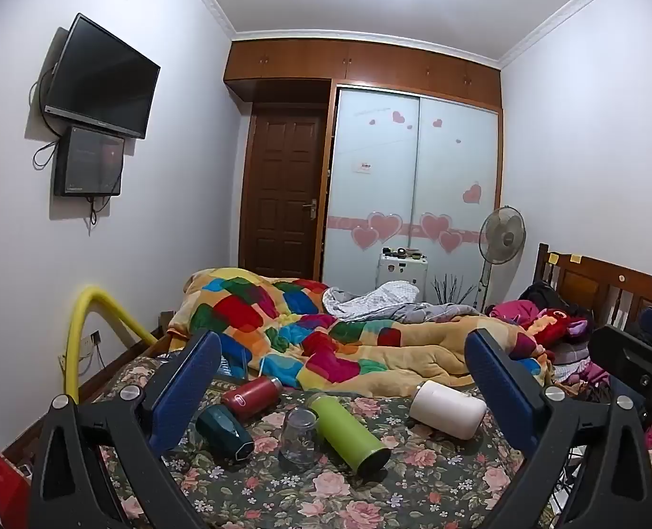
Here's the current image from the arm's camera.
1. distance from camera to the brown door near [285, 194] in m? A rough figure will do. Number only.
2.9
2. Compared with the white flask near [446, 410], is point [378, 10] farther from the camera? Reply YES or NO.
YES.
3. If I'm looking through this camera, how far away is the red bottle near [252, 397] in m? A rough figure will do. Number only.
0.5
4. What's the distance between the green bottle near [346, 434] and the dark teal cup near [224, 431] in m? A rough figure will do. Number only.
0.2
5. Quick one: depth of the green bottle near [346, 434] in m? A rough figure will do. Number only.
0.4
